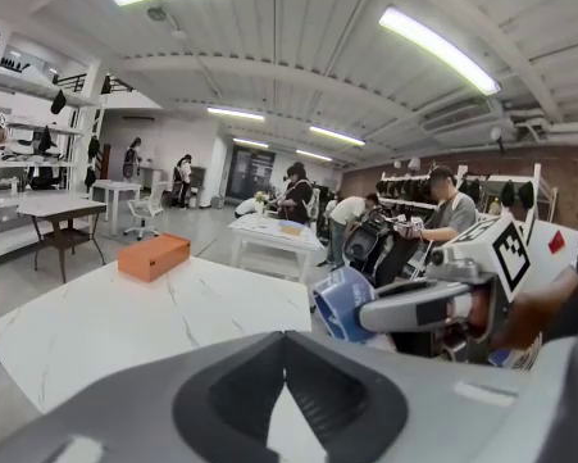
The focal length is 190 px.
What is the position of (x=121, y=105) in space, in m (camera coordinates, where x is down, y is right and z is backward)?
(-3.355, -4.303, -3.503)

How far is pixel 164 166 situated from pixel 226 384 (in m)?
5.650

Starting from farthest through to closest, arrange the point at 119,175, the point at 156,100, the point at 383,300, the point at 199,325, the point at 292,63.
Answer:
the point at 119,175
the point at 156,100
the point at 292,63
the point at 199,325
the point at 383,300

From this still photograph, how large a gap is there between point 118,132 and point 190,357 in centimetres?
659.3

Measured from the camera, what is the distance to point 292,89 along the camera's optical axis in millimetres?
2942

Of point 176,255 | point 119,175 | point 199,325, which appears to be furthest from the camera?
point 119,175

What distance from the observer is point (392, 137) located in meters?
3.870

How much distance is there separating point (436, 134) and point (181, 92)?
497.4cm

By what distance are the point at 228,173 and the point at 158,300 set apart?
4778 millimetres

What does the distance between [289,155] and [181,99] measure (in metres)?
3.019

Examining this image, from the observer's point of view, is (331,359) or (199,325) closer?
(331,359)

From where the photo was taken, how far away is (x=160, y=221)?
3.236 m

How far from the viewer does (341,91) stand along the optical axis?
100.60 inches

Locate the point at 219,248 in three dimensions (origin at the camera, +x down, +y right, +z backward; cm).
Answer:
(25.1, -104.8, -281.1)

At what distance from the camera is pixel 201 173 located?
4.494 m

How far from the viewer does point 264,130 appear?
14.960 feet

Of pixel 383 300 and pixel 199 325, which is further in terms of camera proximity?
pixel 199 325

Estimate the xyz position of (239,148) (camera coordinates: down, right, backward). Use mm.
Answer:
(-2121, -1242, -4591)

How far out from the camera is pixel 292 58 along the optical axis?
2.127 metres

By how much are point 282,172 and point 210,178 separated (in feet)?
5.983

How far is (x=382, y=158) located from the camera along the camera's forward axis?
4.681 metres

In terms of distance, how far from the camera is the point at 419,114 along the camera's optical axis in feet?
8.263

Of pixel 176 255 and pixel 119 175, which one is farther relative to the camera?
pixel 119 175
